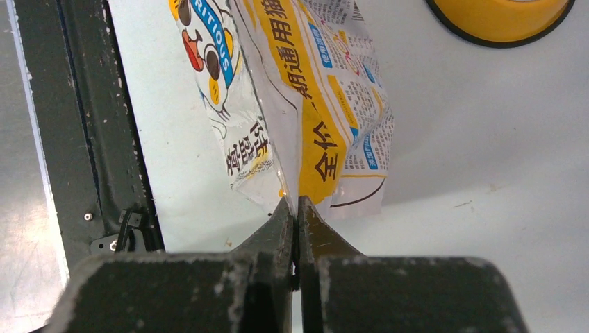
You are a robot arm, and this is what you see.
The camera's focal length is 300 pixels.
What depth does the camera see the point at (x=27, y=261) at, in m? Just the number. 0.382
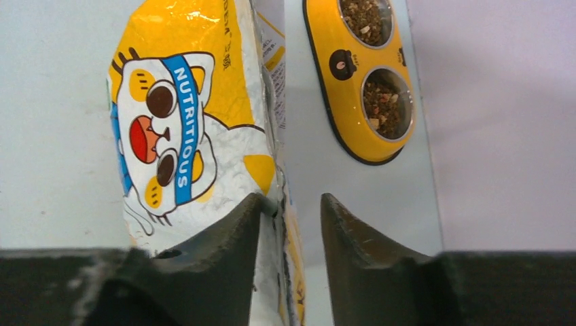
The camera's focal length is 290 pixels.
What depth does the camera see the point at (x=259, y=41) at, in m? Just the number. 0.155
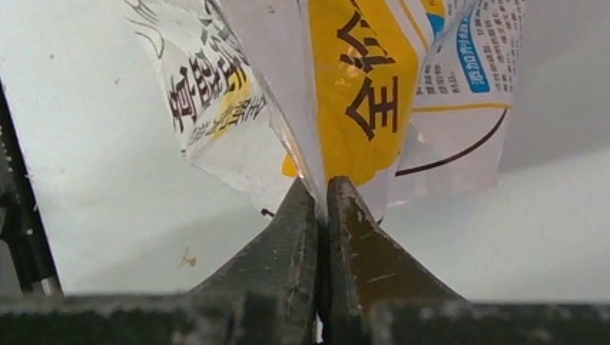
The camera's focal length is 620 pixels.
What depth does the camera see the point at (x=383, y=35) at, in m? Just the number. 0.152
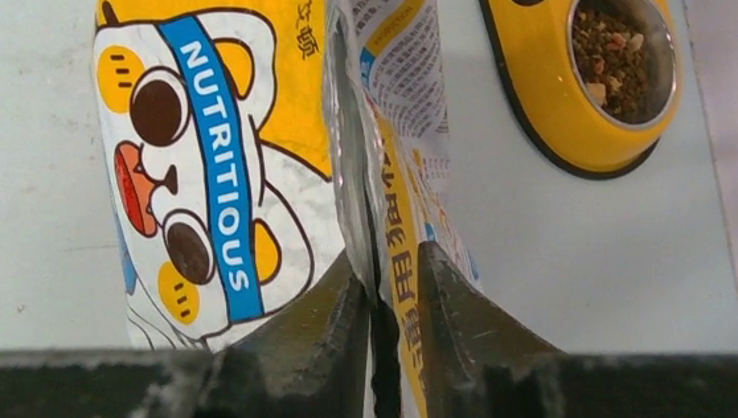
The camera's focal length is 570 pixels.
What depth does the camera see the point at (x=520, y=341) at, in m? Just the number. 0.082
